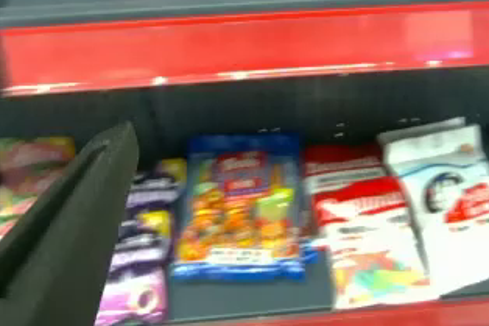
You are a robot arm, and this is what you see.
Edge to edge, the snack bags at 245,203 spans one hundred fifty-five millimetres.
